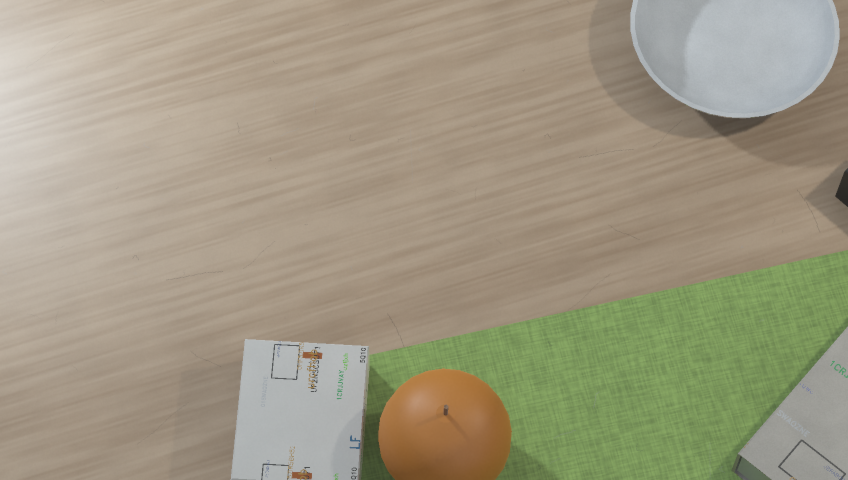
The depth of the bowl at (736, 51) is 1.43 m.
Pixel (105, 301) has a depth from the camera of 1.36 m.
Pixel (721, 82) is at a depth of 1.42 m.
Pixel (828, 62) has a depth from the camera of 1.40 m.
